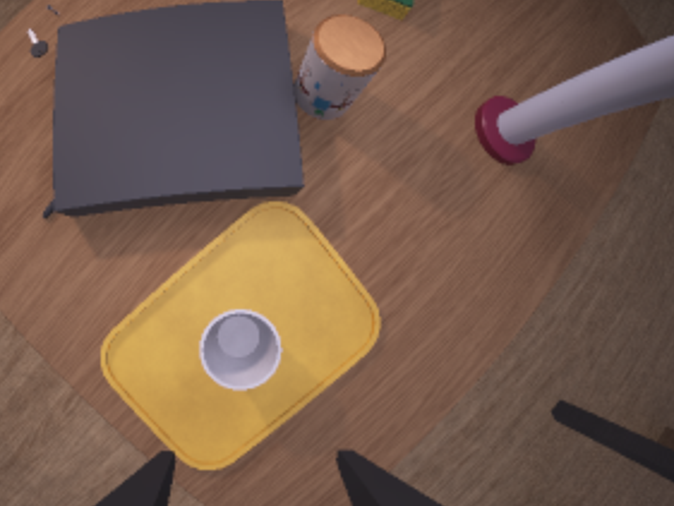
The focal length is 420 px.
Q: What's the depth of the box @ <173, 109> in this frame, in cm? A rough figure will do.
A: 36 cm
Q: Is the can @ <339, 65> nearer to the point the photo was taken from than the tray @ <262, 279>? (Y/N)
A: Y
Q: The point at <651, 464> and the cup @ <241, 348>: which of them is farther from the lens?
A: The point at <651, 464>
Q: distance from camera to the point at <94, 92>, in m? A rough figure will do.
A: 0.34 m
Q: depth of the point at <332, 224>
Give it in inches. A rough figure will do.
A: 18 in
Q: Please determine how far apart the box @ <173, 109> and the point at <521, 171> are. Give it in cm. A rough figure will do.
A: 43 cm
